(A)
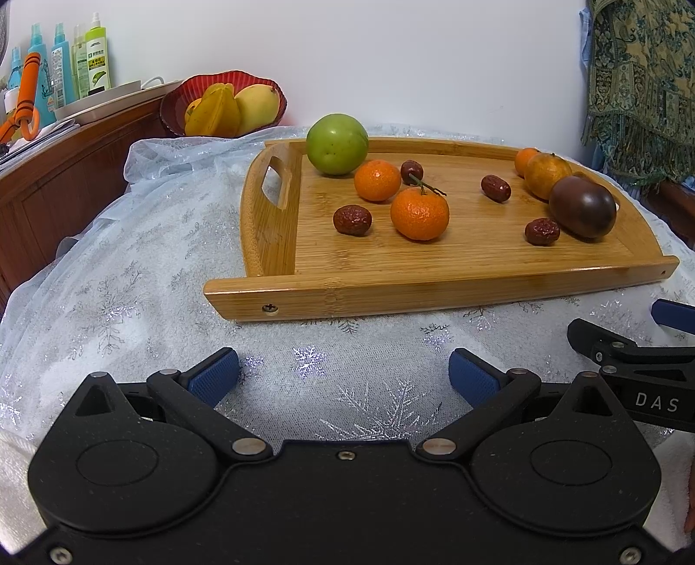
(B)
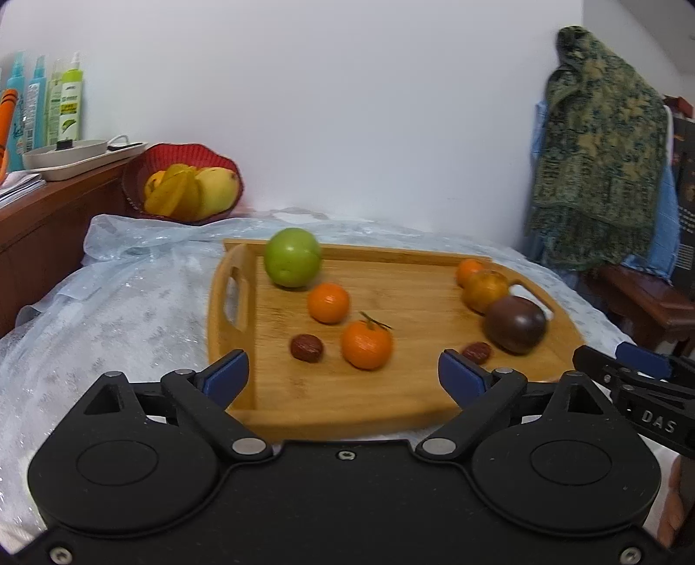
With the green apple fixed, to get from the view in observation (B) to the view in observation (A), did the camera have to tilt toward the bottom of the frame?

yes

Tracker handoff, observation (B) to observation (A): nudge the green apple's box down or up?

up

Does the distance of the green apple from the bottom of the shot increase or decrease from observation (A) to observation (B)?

decrease

